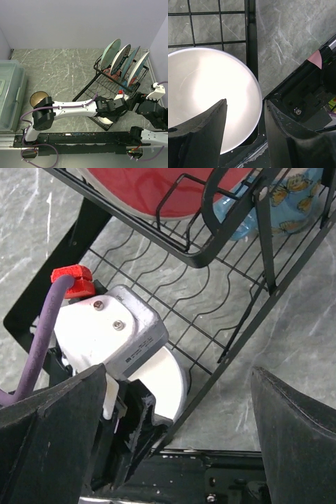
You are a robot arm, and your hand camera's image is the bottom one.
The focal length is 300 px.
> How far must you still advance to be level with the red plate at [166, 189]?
8.2 centimeters.
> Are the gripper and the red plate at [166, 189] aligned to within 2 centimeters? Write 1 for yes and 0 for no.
0
